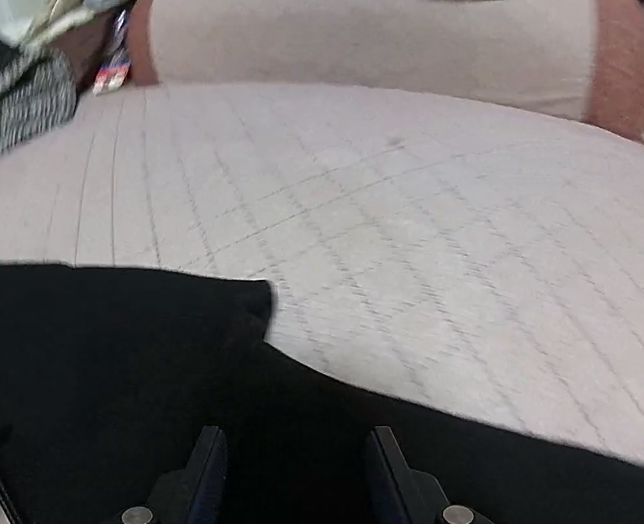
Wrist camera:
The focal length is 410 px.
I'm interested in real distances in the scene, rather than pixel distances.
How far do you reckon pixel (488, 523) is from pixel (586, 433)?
Estimated: 12.8 centimetres.
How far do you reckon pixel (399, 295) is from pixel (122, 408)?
Estimated: 15.6 centimetres.
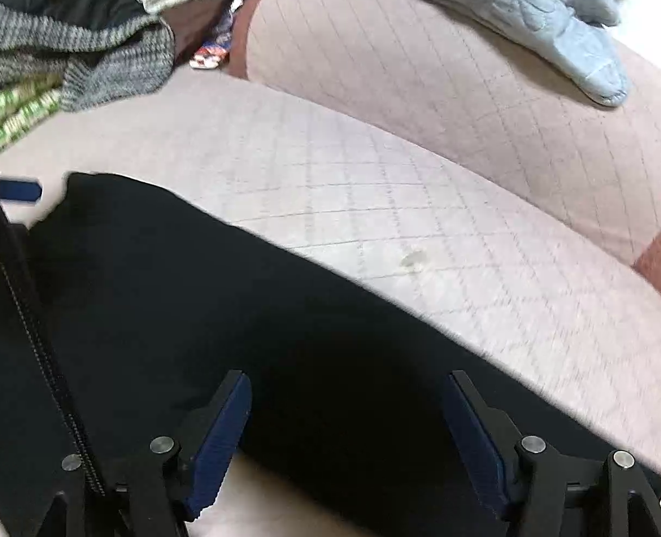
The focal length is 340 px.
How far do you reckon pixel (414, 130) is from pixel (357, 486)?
Estimated: 34.7 centimetres.
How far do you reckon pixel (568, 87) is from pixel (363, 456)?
Estimated: 34.8 centimetres.
